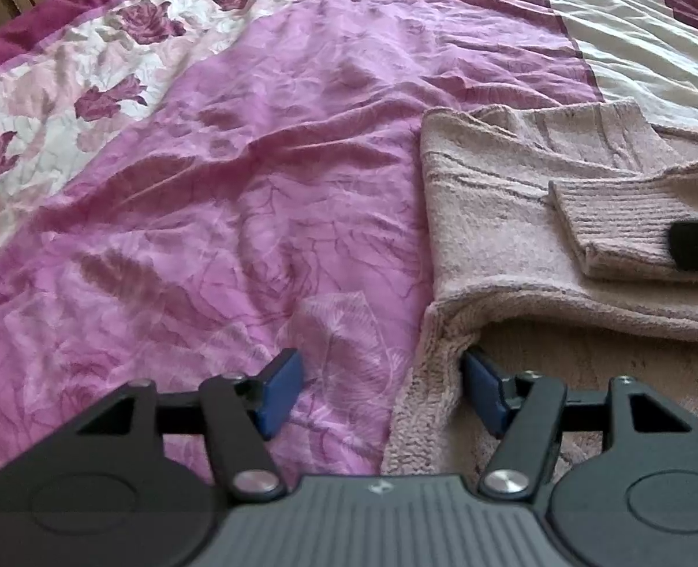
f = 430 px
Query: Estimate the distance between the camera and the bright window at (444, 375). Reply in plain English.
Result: I don't see the bright window anywhere in the frame.
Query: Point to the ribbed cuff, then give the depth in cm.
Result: (617, 227), 17.6 cm
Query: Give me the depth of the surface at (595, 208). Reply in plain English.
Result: The z-distance from the camera to the surface at (595, 208) is 18.8 cm.
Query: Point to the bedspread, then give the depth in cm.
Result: (201, 157), 27.1 cm
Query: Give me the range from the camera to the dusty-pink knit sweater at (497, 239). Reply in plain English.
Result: The camera sees the dusty-pink knit sweater at (497, 239) at a depth of 18.8 cm.
